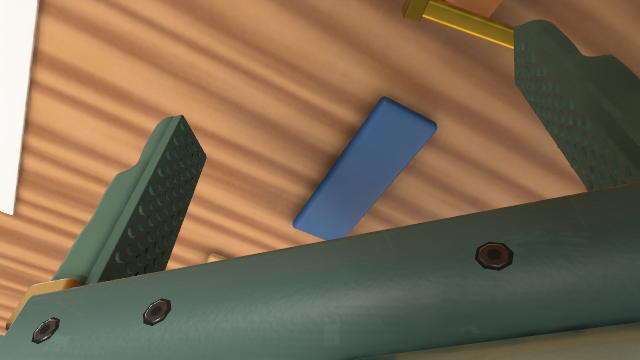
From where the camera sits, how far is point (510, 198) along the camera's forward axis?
0.995ft

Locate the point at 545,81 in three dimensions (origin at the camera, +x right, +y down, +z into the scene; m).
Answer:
(0.059, -0.026, 0.115)

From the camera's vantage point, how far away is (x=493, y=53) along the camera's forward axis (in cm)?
23.7

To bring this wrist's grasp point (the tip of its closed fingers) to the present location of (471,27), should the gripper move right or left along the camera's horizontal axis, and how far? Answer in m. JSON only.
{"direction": "right", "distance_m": 0.052}

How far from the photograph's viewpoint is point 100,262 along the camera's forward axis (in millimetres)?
104

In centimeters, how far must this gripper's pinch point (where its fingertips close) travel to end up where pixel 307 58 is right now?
10.1

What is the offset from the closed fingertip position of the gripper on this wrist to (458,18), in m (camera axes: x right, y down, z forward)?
(0.046, -0.035, 0.021)

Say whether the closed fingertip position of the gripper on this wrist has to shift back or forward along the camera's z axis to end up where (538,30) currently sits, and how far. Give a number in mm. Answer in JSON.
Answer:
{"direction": "back", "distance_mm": 25}

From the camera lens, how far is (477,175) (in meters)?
0.291

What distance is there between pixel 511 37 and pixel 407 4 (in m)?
0.045

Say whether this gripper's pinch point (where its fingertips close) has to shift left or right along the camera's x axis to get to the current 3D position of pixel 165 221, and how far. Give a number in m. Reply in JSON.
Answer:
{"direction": "left", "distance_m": 0.053}

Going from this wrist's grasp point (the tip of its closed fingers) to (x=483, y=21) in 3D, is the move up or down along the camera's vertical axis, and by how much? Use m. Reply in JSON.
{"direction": "up", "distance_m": 0.034}

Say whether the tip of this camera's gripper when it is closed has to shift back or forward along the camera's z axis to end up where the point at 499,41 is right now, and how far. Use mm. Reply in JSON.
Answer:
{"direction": "forward", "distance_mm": 27}

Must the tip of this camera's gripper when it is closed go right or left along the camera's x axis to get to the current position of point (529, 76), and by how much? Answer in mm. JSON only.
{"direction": "right", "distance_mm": 53}

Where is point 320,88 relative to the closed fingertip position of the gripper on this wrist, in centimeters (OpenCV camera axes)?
(-0.7, -2.5, 10.3)

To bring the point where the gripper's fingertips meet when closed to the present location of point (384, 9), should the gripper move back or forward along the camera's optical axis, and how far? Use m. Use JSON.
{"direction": "forward", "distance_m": 0.074}

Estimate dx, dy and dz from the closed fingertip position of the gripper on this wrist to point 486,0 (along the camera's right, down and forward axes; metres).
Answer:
(0.061, -0.047, 0.032)

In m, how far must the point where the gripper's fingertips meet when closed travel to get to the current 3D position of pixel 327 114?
0.115
